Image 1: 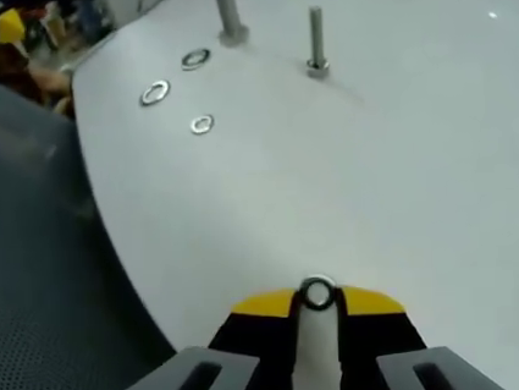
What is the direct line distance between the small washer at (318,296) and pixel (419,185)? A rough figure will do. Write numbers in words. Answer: Nine centimetres
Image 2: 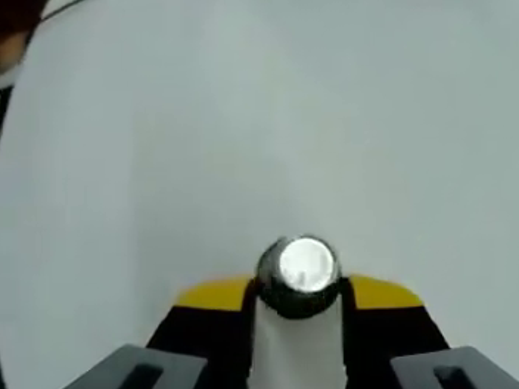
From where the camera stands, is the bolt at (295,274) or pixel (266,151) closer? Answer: The bolt at (295,274)
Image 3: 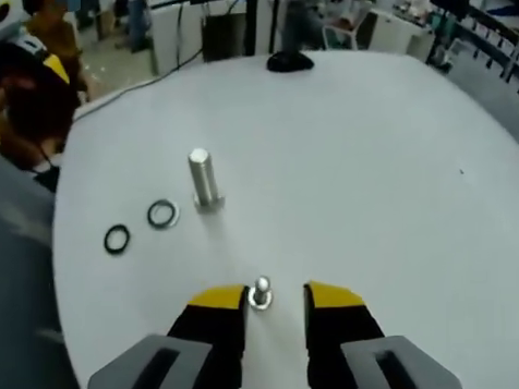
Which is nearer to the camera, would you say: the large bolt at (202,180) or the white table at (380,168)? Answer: The large bolt
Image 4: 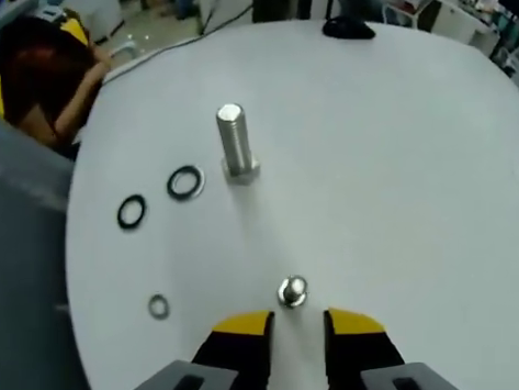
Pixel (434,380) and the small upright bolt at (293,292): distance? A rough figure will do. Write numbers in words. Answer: Twelve centimetres
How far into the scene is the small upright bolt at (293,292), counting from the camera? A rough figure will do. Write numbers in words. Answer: Fifteen centimetres
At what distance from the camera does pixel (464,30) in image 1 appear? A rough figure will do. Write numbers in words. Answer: Twenty-one centimetres
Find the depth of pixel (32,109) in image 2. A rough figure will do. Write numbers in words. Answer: Twenty centimetres
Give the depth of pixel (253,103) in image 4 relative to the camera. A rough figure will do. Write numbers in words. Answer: Twenty-five centimetres
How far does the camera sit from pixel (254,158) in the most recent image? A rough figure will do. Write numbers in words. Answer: Twenty centimetres
